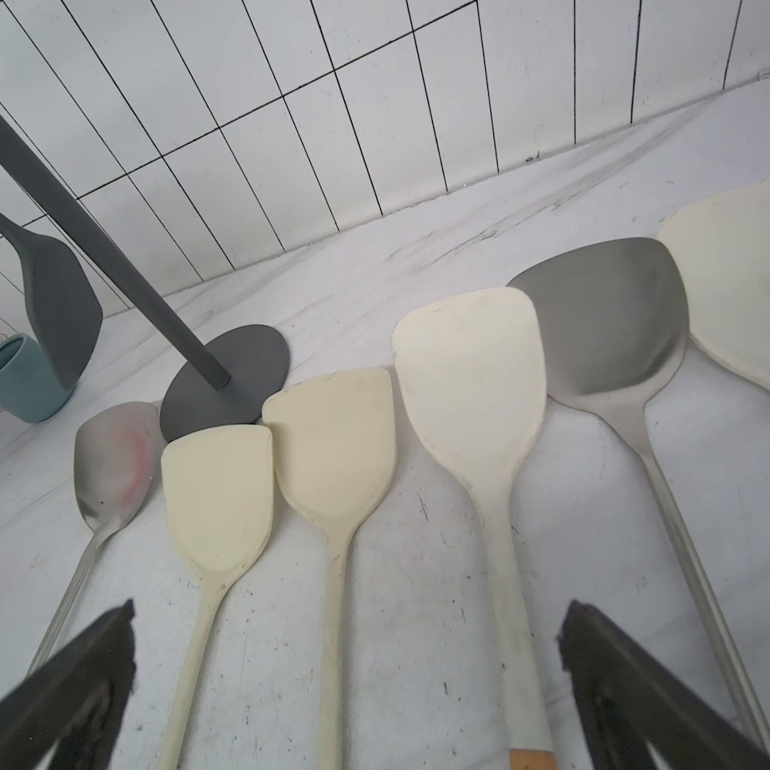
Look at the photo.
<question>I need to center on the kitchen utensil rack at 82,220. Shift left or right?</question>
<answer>left</answer>
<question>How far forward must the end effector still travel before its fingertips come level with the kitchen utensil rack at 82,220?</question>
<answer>roughly 9.4 in</answer>
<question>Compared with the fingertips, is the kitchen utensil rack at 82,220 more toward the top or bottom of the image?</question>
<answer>top</answer>
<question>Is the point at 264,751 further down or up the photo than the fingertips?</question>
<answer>down</answer>
